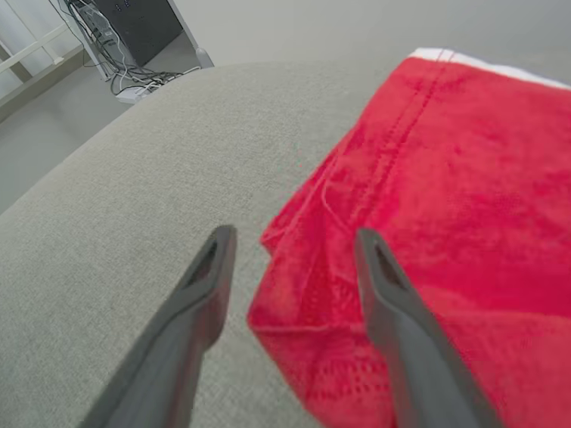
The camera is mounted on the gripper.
Measured from the camera, pixel [425, 24] is 0.568 meters away.
The image puts pixel [234, 154] at a depth of 0.303 meters.
Pixel [218, 156] sits 0.311 meters from the camera.
The 3D distance between pixel [425, 24] and pixel [131, 58] comes to 1.784 meters.
Pixel [162, 17] has a depth from the camera of 2.018 meters.
Pixel [143, 115] lies at roughly 0.476 meters from the camera.
